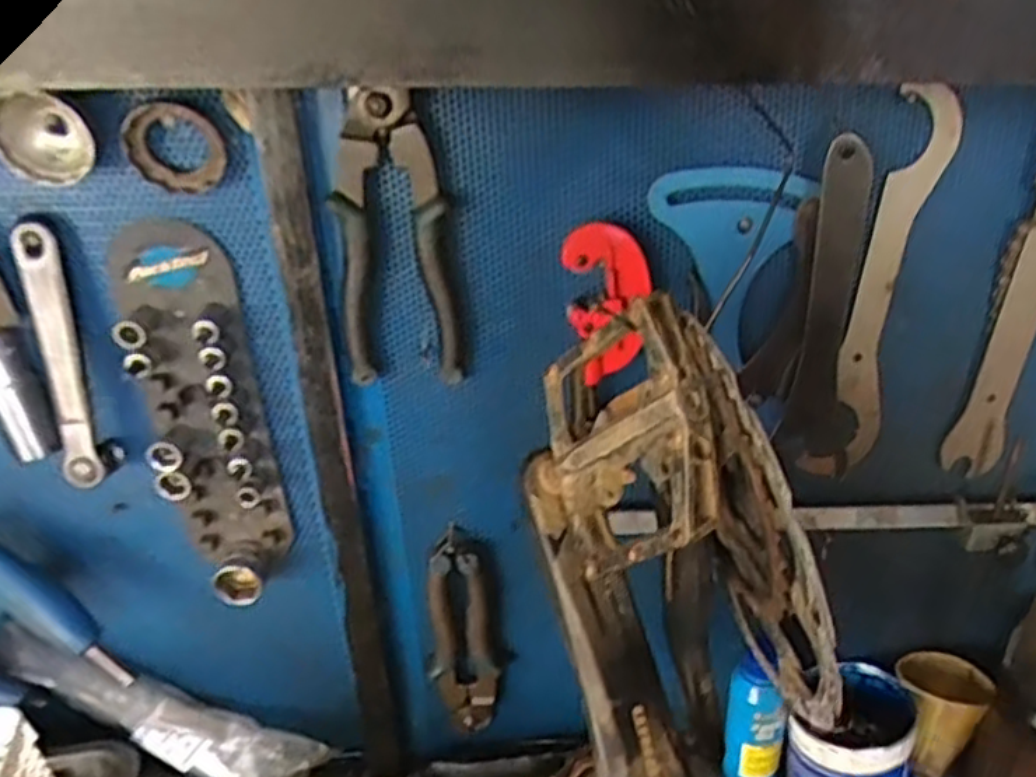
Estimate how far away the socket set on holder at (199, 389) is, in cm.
57.9
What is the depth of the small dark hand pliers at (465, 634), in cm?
69.5
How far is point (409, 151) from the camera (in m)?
0.527
